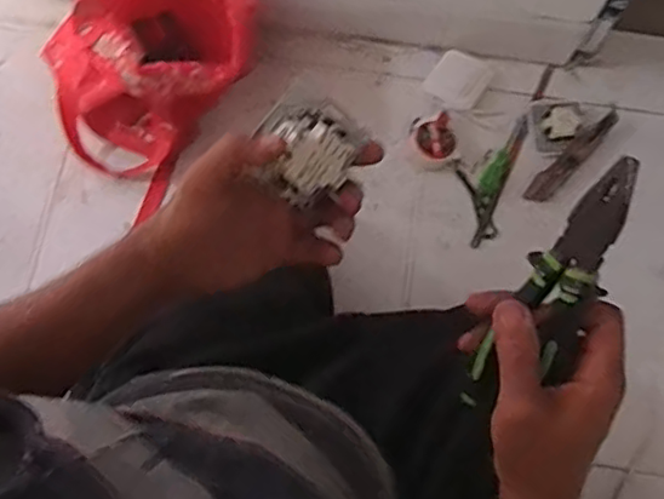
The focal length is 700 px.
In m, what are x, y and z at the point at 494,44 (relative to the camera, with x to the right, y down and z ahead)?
(0.238, -0.300, 1.021)

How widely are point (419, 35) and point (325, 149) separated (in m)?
0.69

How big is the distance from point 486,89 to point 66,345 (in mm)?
729

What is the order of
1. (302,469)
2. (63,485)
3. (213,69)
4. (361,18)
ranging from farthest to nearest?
1. (361,18)
2. (213,69)
3. (302,469)
4. (63,485)

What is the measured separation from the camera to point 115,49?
0.82 metres

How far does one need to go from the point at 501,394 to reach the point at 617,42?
798mm

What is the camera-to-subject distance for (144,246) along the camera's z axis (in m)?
0.44

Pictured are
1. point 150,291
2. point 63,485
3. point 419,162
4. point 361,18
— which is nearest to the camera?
point 63,485

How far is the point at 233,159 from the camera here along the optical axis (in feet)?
1.38

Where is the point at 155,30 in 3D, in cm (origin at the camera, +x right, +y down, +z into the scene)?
(-26.5, -32.9, 105.2)

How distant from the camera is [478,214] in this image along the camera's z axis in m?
0.95

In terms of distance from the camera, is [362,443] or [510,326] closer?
[510,326]

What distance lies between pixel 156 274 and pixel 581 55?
77.9 centimetres

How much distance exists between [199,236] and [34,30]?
0.71 metres

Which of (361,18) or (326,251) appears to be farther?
(361,18)

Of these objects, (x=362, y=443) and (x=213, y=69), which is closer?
(x=362, y=443)

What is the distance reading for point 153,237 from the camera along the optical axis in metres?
0.44

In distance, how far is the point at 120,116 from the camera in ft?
3.08

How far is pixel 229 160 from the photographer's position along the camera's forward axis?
420 millimetres

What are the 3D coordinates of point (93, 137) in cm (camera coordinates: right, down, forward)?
(-32.8, -15.4, 96.4)

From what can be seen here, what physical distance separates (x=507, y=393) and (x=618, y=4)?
2.286ft

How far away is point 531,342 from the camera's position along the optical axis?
38.9 centimetres

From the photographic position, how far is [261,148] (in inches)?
16.48
